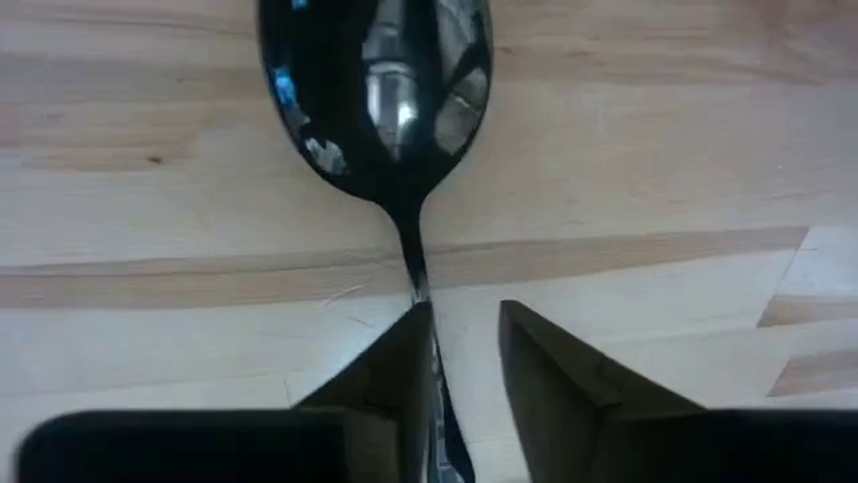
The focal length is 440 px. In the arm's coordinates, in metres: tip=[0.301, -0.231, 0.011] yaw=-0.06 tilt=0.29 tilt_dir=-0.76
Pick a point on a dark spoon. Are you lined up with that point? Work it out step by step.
Dark spoon: pixel (378, 108)
Where the gripper would land: (448, 270)
Gap right in the picture: about -0.019 m
Gap up in the picture: about 0.051 m
Picture right, in the arm's axes = (cos(yaw), sin(yaw)) = (cos(-0.06), sin(-0.06)) = (0.998, -0.060)
Picture up, in the arm's axes = (-sin(yaw), cos(yaw)) = (0.060, 0.998)
Move = gap right * picture right + gap up * picture up = -0.019 * (0.998, -0.060) + 0.051 * (0.060, 0.998) = (-0.016, 0.052) m
Target = tip + move = (0.301, -0.231) + (-0.016, 0.052) = (0.285, -0.179) m
Length of the move = sqrt((-0.016)^2 + 0.052^2) = 0.054 m
Lined up (within 0.02 m)? 0.054 >= 0.02, so no
